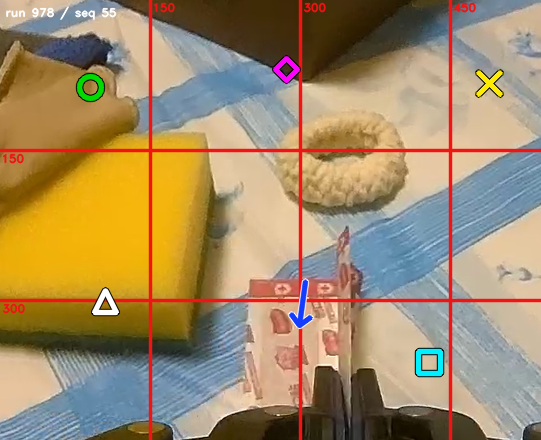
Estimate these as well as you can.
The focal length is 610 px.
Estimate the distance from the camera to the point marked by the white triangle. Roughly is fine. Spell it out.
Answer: One hundred seventy-seven millimetres
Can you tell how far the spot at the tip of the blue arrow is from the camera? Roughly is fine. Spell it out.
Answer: One hundred sixty-nine millimetres
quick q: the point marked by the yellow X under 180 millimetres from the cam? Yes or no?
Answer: No
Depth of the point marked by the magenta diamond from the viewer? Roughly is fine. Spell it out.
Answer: Two hundred eighty-five millimetres
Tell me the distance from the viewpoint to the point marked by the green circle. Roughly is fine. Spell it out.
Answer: Two hundred twenty-two millimetres
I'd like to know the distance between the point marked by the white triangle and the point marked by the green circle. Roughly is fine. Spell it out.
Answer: Eighty-eight millimetres
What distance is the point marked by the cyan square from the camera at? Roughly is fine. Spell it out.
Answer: One hundred eighty-eight millimetres
